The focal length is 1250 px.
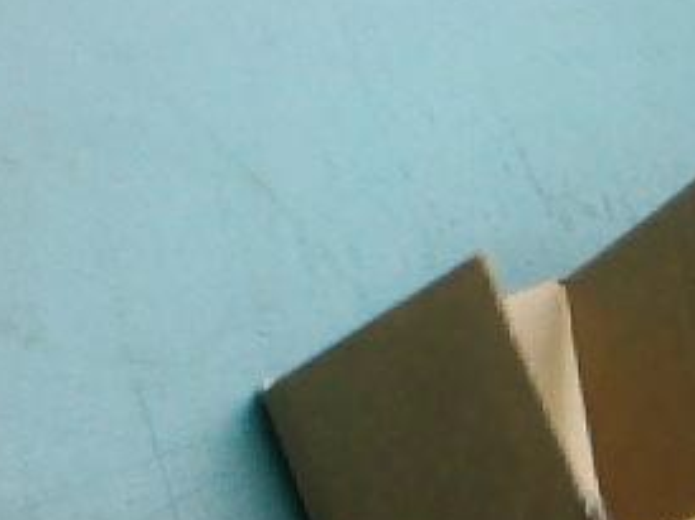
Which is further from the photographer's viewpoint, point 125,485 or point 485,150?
point 485,150

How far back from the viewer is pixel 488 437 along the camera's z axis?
28.6 centimetres

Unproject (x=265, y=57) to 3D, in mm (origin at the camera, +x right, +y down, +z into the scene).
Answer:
(-27, -67, 420)

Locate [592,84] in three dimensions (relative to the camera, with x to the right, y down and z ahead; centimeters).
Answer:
(9.1, -6.5, 47.0)

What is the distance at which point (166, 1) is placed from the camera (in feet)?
1.357

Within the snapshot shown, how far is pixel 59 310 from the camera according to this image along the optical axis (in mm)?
361

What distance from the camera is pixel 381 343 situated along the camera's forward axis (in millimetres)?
315

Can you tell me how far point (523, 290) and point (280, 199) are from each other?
0.271ft

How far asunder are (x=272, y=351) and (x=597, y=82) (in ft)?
0.570

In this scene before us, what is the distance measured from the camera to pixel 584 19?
48.1 cm

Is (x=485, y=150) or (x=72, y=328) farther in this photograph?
(x=485, y=150)

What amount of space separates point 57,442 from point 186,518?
4.2 centimetres

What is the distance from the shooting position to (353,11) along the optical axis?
441 mm

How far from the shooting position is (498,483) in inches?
11.21

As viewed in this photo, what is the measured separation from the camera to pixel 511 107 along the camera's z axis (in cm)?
45.1

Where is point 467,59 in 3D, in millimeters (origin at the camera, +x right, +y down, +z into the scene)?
(43, -71, 452)

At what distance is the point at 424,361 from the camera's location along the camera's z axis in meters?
0.301

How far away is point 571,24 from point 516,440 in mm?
242

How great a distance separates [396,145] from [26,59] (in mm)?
123

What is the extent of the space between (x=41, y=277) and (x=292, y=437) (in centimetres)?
8.6
